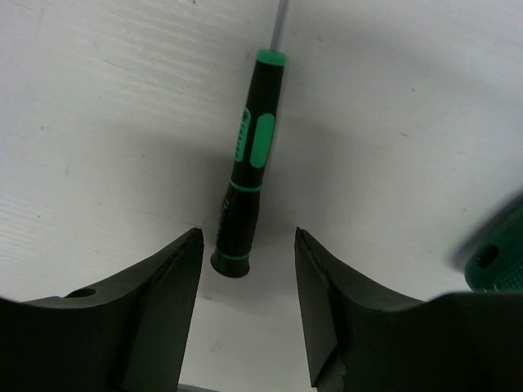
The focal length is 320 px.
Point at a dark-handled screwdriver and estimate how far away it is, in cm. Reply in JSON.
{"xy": [240, 206], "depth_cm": 13.0}
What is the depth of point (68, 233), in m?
0.157
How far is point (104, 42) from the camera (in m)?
0.107
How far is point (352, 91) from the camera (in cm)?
11.3
